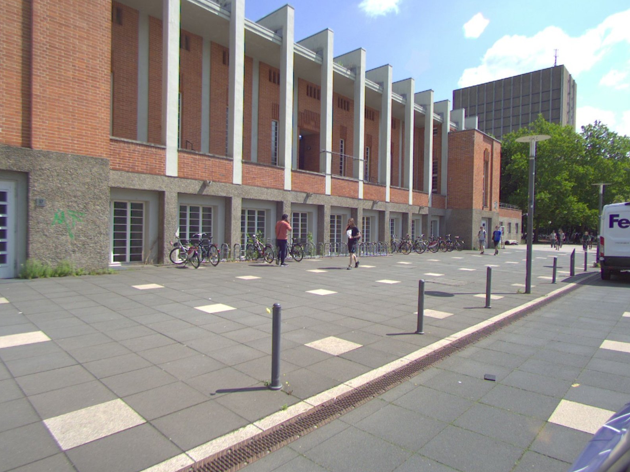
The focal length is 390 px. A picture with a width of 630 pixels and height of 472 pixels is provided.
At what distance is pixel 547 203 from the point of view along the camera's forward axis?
54305 millimetres

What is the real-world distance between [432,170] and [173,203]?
68.6ft

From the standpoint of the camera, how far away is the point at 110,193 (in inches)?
513

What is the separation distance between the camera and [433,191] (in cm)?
3285

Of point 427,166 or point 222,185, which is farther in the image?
point 427,166

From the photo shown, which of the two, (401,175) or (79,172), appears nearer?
(79,172)

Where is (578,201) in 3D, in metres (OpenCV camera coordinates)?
(35.70, -4.54, 54.70)

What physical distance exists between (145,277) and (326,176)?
12.3 metres

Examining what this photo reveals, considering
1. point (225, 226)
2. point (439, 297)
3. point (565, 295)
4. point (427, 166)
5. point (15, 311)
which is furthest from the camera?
point (427, 166)

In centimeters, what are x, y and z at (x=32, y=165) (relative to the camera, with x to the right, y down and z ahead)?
(-687, -166, 927)

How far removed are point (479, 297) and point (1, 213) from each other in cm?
1141

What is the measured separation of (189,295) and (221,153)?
11.9 meters

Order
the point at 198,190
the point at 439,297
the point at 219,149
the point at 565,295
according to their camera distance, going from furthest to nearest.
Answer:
the point at 219,149 > the point at 198,190 > the point at 565,295 > the point at 439,297

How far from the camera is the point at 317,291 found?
30.0ft

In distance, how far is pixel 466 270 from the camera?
14591mm

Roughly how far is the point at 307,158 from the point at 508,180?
48.4m

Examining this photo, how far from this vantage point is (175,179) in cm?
1428

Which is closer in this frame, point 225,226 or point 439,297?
point 439,297

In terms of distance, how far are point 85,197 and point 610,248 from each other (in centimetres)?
1601

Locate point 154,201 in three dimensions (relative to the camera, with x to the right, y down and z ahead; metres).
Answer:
(-5.91, -1.24, 14.17)

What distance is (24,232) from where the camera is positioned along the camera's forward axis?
30.9 ft

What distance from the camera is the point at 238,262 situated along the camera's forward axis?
14.6 meters

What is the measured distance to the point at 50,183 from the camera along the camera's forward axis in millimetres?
9555
